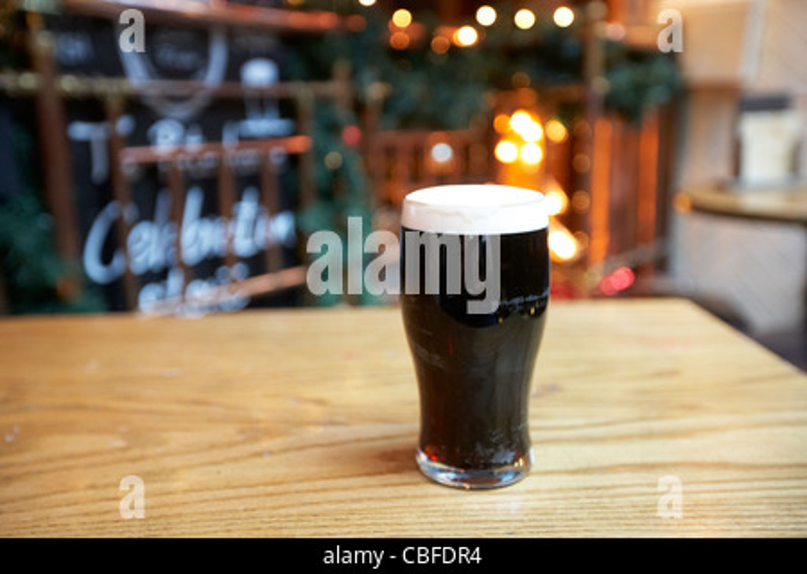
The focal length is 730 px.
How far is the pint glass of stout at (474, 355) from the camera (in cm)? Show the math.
Opposite edges: (474, 184), (474, 489)
Actual span ≈ 27.4 cm
Span in pixels = 489 - 184 = 305 px
Depth = focal length * actual span / span in pixels = 730 * 27.4 / 305 = 65.6 cm
